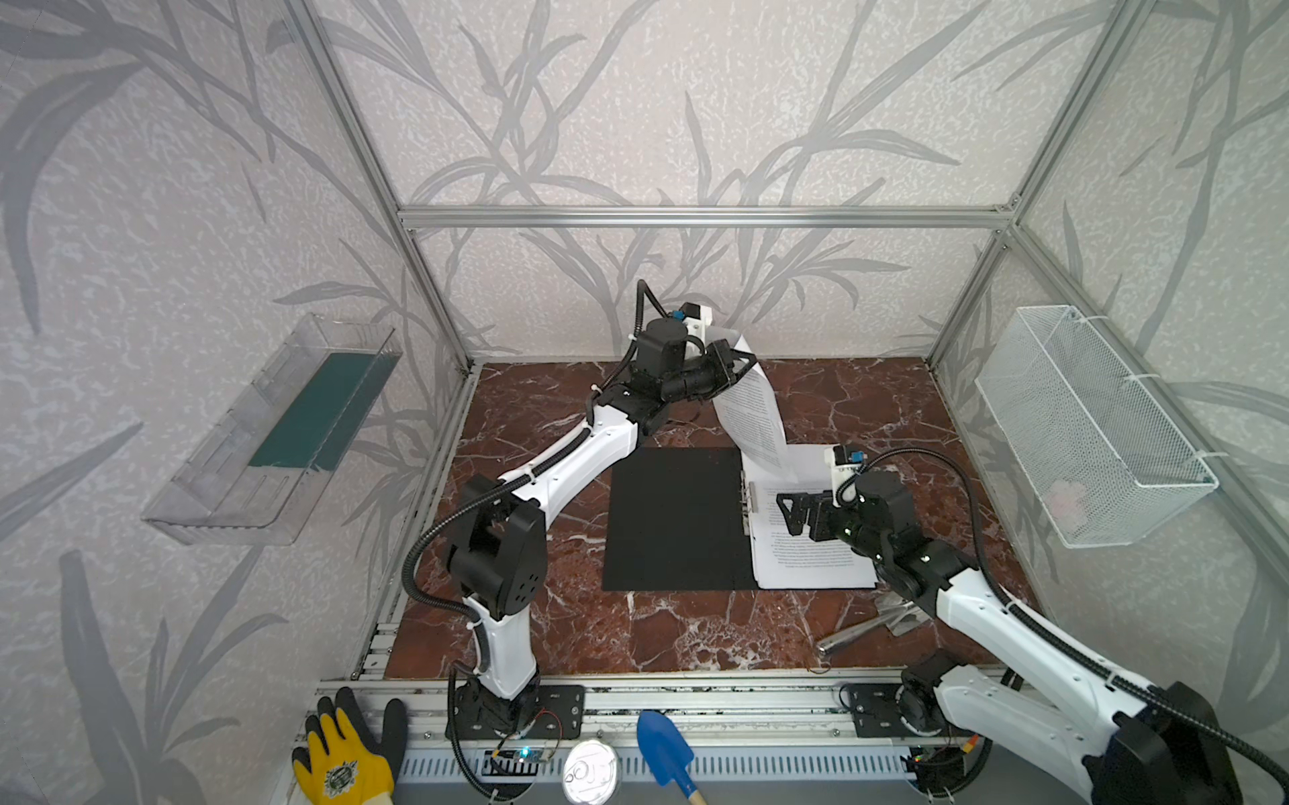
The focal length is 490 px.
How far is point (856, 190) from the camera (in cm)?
95.5
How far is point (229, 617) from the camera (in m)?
0.64
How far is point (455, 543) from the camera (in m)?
0.51
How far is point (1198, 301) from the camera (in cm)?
65.4
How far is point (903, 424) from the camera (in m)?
1.12
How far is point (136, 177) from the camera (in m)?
0.52
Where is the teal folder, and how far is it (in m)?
(704, 543), 0.930 m
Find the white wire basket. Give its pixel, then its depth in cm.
(1133, 479), 60.1 cm
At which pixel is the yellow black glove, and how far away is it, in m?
(336, 764), 0.692 m
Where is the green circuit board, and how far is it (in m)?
(509, 763), 0.738 m
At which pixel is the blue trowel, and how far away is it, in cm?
(668, 753), 71.7 cm
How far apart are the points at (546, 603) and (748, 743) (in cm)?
39.3
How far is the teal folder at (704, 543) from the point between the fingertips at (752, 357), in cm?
36.7
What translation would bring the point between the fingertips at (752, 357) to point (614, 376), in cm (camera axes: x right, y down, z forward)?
-21.0, 3.7, -12.0
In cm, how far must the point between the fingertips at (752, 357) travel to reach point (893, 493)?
30.7
